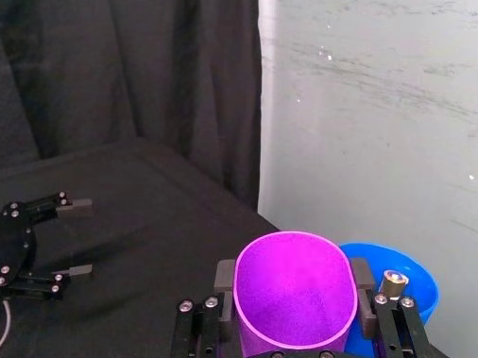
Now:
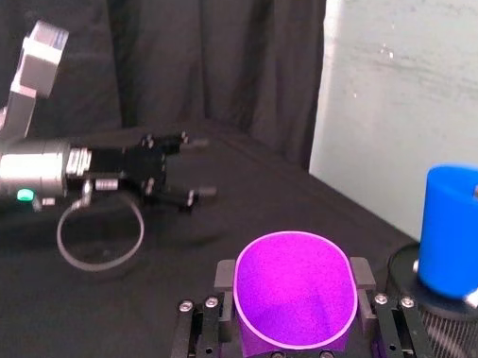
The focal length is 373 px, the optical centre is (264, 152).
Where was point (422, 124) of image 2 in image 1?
[366, 131]
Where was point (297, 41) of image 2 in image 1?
[231, 46]
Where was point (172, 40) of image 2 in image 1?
[85, 57]
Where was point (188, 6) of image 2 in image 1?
[99, 18]
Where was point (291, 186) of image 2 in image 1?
[217, 221]
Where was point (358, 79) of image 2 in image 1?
[300, 83]
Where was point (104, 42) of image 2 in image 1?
[1, 68]
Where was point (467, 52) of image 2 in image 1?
[404, 54]
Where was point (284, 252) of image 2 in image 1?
moved
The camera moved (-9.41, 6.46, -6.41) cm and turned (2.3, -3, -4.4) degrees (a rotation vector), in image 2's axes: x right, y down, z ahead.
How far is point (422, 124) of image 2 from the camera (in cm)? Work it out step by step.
Same point in image 1: (366, 131)
Lens distortion: small
Corrected for the turn = (366, 131) rotated by (-2.3, 3, 4.4) degrees = (388, 155)
Shift in x = 388 − 422 = -34 px
Pixels from centre = 388 − 264 = 124 px
Depth = (focal length × move right − pixels from centre × move ahead) ÷ shift = (373 × (-9.41) − 124 × (-6.41)) ÷ (-34) = (-3509.93 − (-794.84)) ÷ (-34) = -2715.09 ÷ (-34) = 79.9 cm
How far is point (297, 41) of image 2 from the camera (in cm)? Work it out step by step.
Same point in image 1: (231, 46)
Lens distortion: small
Corrected for the turn = (231, 46) rotated by (-2.3, 3, 4.4) degrees = (258, 61)
Shift in x = 258 − 297 = -39 px
Pixels from centre = 258 − 264 = -6 px
Depth = (focal length × move right − pixels from centre × move ahead) ÷ shift = (373 × (-9.41) − (-6) × (-6.41)) ÷ (-39) = (-3509.93 − 38.46) ÷ (-39) = -3548.39 ÷ (-39) = 91.0 cm
